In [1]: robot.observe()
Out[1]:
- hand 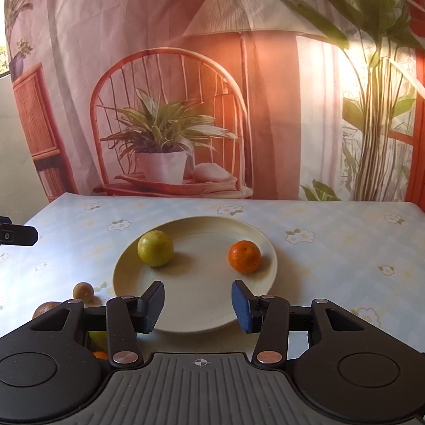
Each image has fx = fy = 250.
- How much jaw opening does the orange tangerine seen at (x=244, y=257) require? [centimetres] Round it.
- 4 cm
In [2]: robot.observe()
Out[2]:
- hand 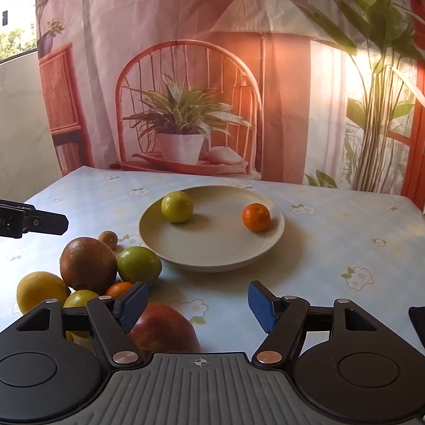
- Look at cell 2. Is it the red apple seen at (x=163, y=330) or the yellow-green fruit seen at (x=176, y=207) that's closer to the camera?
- the red apple
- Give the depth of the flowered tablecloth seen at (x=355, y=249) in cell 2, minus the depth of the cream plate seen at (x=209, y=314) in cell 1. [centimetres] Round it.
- 4 cm
